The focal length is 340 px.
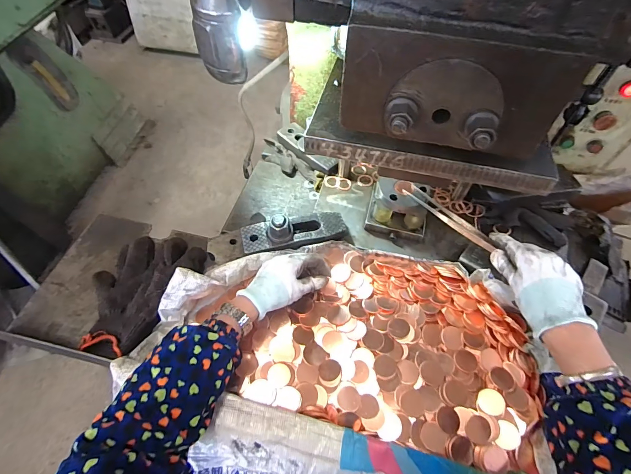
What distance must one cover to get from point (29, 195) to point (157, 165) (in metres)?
0.707

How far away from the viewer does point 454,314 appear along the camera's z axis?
0.488 metres

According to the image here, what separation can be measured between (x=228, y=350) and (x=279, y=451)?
13.2 centimetres

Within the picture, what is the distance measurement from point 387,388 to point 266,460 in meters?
0.170

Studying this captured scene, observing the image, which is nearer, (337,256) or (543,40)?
(543,40)

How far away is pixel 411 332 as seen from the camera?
18.78 inches

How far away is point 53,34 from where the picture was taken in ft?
5.887

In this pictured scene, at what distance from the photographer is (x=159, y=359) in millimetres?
376

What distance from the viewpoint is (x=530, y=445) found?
410mm

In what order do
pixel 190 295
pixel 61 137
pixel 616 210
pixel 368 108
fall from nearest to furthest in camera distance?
pixel 368 108 → pixel 190 295 → pixel 616 210 → pixel 61 137

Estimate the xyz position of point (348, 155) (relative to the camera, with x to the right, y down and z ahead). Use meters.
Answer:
(0.040, -0.100, 0.411)

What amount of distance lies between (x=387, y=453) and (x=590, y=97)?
0.688 metres

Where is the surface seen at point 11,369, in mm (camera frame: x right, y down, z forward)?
(-1239, 540, 1373)

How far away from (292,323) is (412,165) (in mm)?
275

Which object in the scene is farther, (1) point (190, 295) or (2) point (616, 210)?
(2) point (616, 210)

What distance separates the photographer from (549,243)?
60.4 cm

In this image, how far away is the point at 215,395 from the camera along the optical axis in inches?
15.33

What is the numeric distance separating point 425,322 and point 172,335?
0.340 m

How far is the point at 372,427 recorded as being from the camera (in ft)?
1.355

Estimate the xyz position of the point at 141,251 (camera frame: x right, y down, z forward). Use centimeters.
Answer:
(-29.3, 2.4, 56.8)

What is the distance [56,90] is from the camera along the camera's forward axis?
5.238 ft

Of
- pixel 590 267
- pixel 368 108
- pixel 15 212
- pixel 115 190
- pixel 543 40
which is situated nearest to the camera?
pixel 543 40

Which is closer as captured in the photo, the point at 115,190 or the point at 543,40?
the point at 543,40
